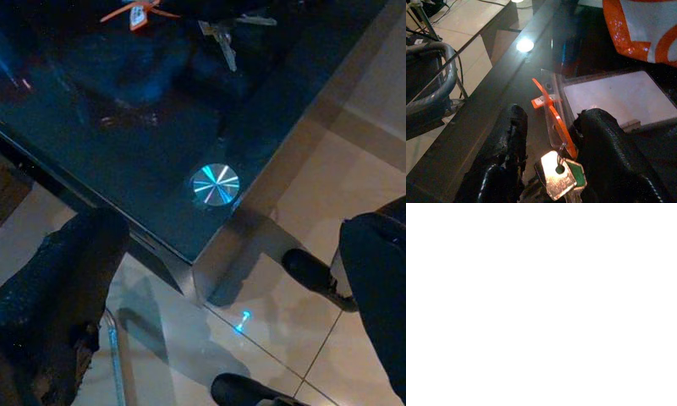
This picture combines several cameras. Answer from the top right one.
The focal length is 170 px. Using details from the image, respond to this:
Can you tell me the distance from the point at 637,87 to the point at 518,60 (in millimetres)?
155

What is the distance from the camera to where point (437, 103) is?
35.1 cm

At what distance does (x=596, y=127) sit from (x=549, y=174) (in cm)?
4.1

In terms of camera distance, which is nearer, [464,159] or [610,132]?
[610,132]

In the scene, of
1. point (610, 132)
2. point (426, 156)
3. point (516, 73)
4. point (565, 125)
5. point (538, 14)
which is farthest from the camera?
point (538, 14)

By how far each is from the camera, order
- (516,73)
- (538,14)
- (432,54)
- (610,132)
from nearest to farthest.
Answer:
(610,132)
(516,73)
(538,14)
(432,54)

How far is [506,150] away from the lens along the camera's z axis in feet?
0.208

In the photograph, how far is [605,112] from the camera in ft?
0.286

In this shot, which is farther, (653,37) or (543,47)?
(543,47)

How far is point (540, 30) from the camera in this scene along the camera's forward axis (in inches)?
11.30

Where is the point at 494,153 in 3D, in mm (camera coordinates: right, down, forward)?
(-16, 19, 61)

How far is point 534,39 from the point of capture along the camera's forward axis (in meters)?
0.273

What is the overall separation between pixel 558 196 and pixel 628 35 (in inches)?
5.99

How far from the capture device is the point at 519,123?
0.262 feet

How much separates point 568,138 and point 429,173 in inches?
5.45

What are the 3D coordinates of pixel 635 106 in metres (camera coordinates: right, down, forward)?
(0.085, 0.007, 0.150)

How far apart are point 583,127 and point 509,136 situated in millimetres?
43

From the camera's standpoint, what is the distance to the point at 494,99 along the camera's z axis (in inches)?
8.12

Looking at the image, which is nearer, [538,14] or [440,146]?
[440,146]

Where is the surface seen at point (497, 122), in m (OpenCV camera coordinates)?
(-0.019, 0.010, 0.077)

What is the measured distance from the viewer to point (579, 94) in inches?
6.10

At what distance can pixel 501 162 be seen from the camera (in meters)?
0.060

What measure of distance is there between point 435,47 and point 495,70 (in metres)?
0.364
